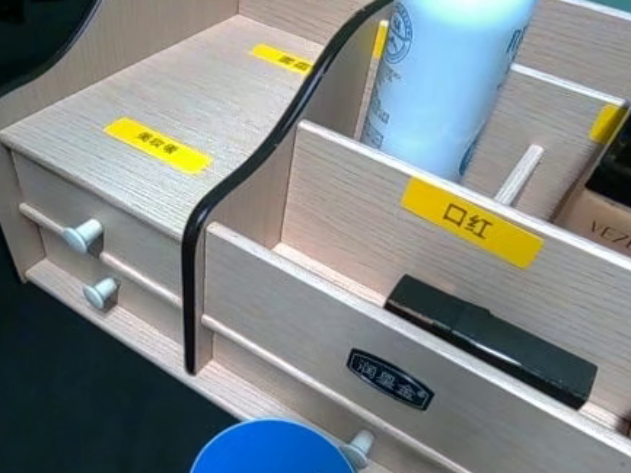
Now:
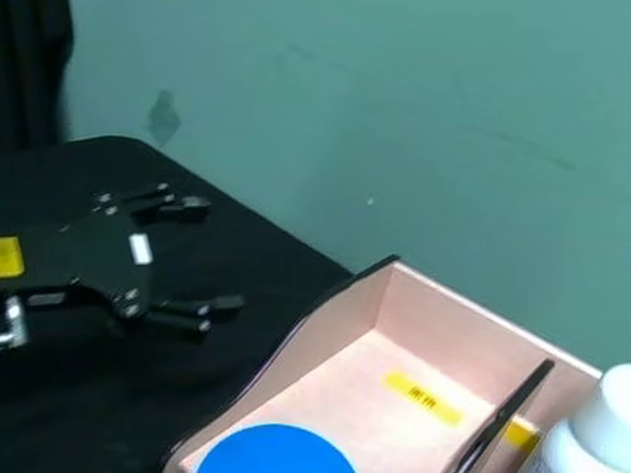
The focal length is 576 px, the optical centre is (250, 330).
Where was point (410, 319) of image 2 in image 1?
out of view
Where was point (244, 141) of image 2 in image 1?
out of view
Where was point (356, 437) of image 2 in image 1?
[214, 97]
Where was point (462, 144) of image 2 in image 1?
out of view
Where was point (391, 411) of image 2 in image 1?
[257, 75]
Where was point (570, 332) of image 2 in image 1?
hidden
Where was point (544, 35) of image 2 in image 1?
out of view
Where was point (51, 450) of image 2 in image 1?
out of view
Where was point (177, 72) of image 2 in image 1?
out of view
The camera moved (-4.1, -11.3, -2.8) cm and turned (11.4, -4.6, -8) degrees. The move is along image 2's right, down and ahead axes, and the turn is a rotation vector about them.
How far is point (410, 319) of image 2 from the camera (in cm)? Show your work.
Same point in image 1: out of view, so can't triangulate
Depth by eye ≈ 36.5 cm
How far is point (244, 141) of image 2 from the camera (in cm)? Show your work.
Same point in image 1: out of view, so can't triangulate
Depth by eye ≈ 65.7 cm
